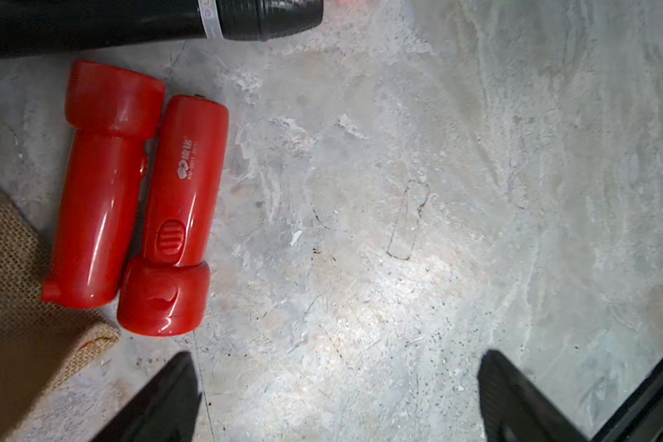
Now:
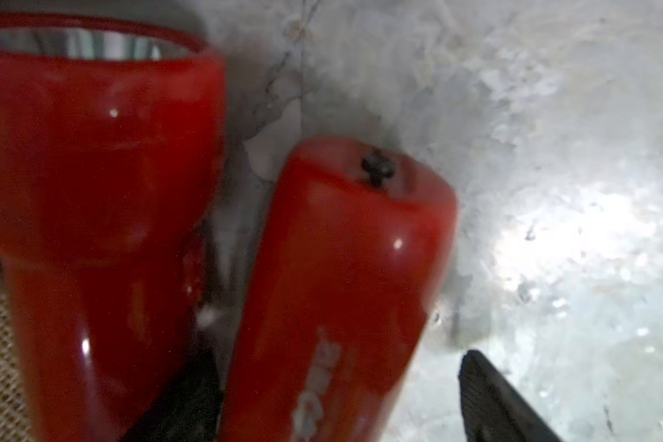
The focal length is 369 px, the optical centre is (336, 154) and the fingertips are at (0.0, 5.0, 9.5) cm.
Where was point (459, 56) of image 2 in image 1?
[229, 76]
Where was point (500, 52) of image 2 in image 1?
[242, 74]
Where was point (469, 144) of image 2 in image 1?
[238, 106]
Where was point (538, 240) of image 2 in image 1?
[269, 138]
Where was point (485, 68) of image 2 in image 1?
[238, 79]
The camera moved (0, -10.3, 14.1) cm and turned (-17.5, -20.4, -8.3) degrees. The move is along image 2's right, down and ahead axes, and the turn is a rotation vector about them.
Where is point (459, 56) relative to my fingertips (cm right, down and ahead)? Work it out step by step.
In image 1: (229, 76)
Lens distortion: small
Corrected for the turn = (229, 76) rotated by (17.5, 20.4, 8.3) degrees = (381, -56)
Disparity in y = -56 − 56 = -112 px
Pixels from centre = -56 − 154 = -210 px
Depth = (focal length × move down − pixels from centre × move ahead) ÷ disparity = (369 × (-10.3) − (-210) × 14.1) ÷ (-112) = (-3800.7 − (-2961)) ÷ (-112) = -839.7 ÷ (-112) = 7.5 cm
Right of the camera = (x − centre x) × depth ÷ focal length = (459 − 336) × 7.5 ÷ 369 = 2.5 cm
Down from the camera = (y − centre y) × depth ÷ focal length = (56 − 154) × 7.5 ÷ 369 = -2.0 cm
From the fingertips = (right, down, depth) − fingertips = (2.5, -2.0, 7.5) − (0.0, 5.0, 9.5) = (2.5, -7.0, -2.0) cm
Between the fingers? no
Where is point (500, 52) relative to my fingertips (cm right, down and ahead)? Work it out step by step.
In image 1: (242, 74)
Lens distortion: small, but non-square pixels can throw off triangulation
Estimated depth ≈ 7.9 cm
Right of the camera ≈ 3.5 cm
Down from the camera ≈ -2.0 cm
From the fingertips = (right, down, depth) − fingertips = (3.5, -2.0, 7.9) − (0.0, 5.0, 9.5) = (3.5, -7.0, -1.6) cm
Between the fingers? no
